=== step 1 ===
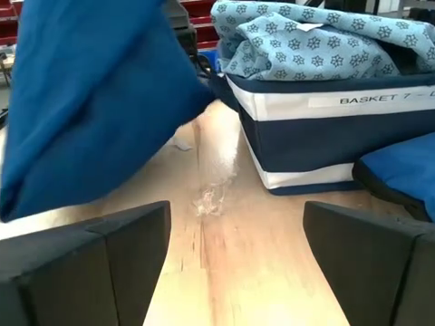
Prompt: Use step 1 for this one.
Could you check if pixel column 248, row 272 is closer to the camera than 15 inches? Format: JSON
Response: {"value": true}

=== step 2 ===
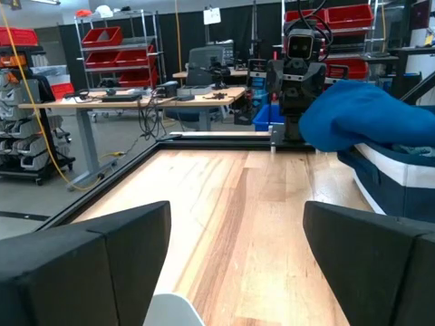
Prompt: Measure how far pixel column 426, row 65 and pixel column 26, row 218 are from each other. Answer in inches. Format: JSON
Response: {"value_in": 158.4}

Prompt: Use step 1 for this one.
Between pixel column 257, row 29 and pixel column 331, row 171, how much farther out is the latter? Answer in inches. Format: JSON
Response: {"value_in": 3.2}

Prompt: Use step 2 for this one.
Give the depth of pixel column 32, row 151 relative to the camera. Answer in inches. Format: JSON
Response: {"value_in": 98.1}

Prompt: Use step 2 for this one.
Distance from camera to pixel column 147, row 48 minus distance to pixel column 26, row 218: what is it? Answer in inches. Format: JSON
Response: {"value_in": 76.8}

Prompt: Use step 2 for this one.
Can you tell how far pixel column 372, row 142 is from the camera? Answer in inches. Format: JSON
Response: {"value_in": 14.1}

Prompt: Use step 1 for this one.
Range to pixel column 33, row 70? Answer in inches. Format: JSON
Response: {"value_in": 8.4}

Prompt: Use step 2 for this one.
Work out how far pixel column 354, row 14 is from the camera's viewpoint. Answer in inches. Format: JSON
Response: {"value_in": 130.2}

